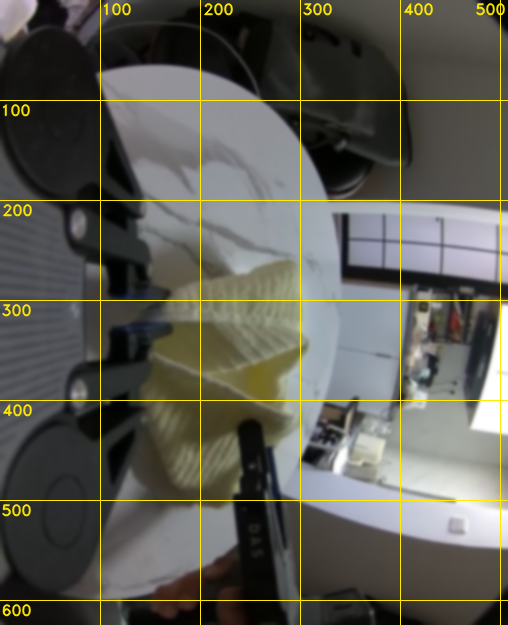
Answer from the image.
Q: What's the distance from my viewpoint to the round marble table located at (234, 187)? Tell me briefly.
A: 22.4 centimetres or so.
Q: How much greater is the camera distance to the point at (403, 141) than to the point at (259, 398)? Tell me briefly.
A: 32.2 centimetres.
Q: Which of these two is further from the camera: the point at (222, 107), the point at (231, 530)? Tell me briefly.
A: The point at (231, 530) is the more distant one.
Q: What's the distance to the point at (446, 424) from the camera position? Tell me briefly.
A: 189.9 centimetres or so.
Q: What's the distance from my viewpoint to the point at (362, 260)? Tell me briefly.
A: The point at (362, 260) sits about 235.1 centimetres away.
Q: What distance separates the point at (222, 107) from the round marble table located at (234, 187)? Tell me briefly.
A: roughly 7.3 centimetres
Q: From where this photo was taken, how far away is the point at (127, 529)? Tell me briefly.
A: I'd say 17.3 centimetres.
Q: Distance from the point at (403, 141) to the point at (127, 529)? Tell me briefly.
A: It's about 84.3 centimetres.
